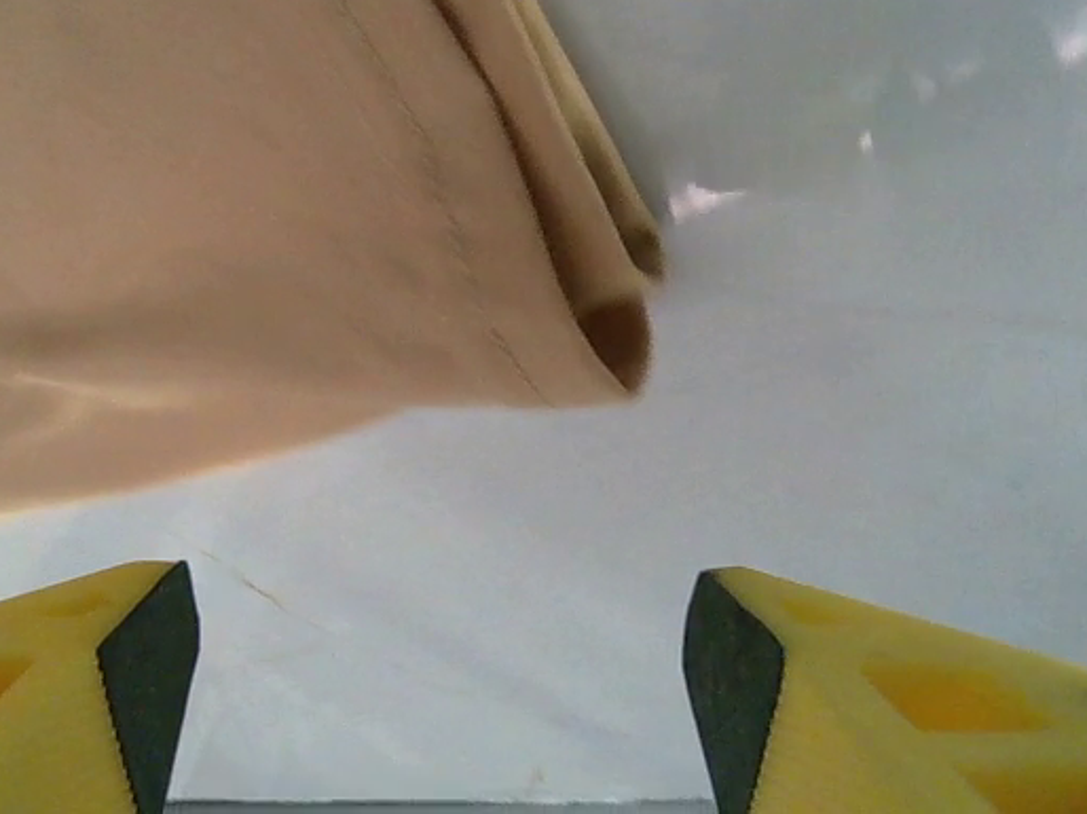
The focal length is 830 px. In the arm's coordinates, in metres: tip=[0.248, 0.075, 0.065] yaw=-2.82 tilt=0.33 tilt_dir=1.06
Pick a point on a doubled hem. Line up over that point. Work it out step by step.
Doubled hem: pixel (614, 330)
Where the gripper would land: (522, 314)
Gap right in the image ≈ 0.015 m
Gap up in the image ≈ 0.009 m
Image right, in the arm's axes = (cos(yaw), sin(yaw)) = (cos(-2.82), sin(-2.82)) = (-0.949, -0.316)
Image up, in the arm's axes = (-sin(yaw), cos(yaw)) = (0.316, -0.949)
Move = gap right × image right + gap up × image up = 0.015 × (-0.949, -0.316) + 0.009 × (0.316, -0.949) = (-0.011, -0.013) m
Goal = tip + move = (0.248, 0.075) + (-0.011, -0.013) = (0.237, 0.062) m
Length of the move = √((-0.011)² + (-0.013)²) = 0.017 m
Lined up already (within 0.02 m)? 0.017 < 0.02, so yes
